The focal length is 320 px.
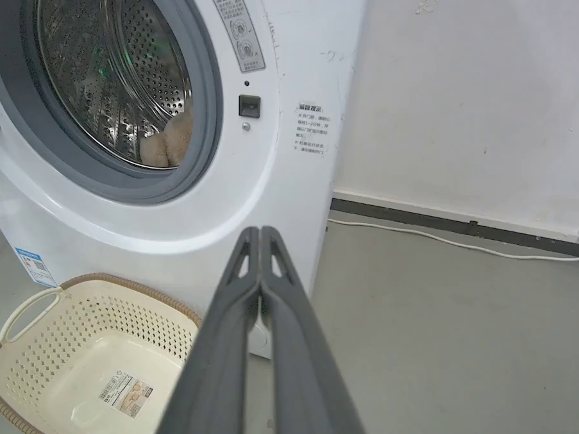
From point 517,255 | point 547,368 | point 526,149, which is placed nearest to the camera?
point 547,368

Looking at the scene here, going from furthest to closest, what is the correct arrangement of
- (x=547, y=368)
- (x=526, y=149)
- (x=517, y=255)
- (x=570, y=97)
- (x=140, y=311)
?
(x=517, y=255) > (x=526, y=149) > (x=570, y=97) > (x=547, y=368) > (x=140, y=311)

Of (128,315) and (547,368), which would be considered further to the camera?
(547,368)

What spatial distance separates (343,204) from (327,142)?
68.3 cm

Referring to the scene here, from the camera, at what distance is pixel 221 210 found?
0.406m

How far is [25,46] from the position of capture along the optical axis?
39.0 centimetres

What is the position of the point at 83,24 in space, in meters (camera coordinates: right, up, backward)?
(-0.318, 0.300, -0.443)

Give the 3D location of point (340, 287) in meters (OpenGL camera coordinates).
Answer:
(0.117, -0.167, -0.764)

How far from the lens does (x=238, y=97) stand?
31.6 centimetres

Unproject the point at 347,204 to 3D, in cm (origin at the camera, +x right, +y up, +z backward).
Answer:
(16.9, 3.9, -97.1)

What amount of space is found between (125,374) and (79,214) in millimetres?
302

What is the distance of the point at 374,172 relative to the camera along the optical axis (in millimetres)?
894

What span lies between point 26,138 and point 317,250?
17.66 inches

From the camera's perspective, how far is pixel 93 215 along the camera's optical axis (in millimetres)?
476

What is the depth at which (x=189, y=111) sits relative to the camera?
61.1 centimetres

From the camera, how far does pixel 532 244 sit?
0.898m

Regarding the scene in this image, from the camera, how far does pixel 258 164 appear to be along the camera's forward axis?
35.3 cm

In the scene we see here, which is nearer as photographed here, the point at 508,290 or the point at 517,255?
the point at 508,290

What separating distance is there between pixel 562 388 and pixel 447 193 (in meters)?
0.473

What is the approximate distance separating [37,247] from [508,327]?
3.229 feet

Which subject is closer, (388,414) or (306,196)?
(306,196)

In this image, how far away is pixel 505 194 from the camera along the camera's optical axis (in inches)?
33.42

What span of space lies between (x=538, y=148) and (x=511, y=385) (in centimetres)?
52.0
